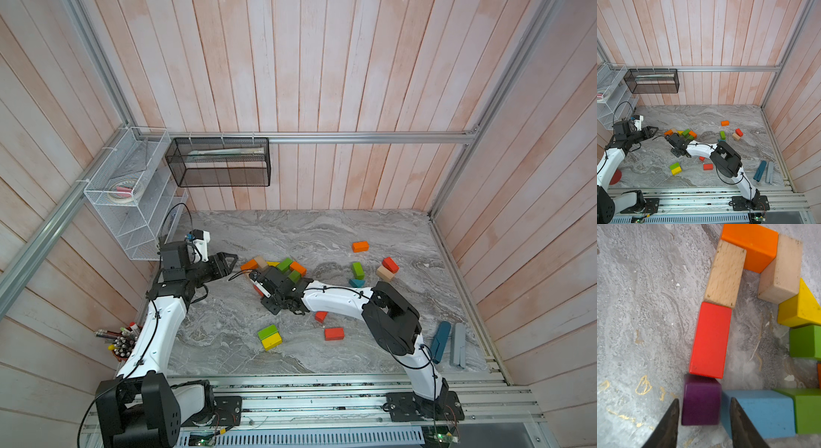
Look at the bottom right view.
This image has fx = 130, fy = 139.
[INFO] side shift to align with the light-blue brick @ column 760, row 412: right by 4 centimeters
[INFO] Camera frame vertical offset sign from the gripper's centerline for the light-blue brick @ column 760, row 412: down
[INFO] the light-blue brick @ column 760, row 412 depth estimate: 10 centimeters
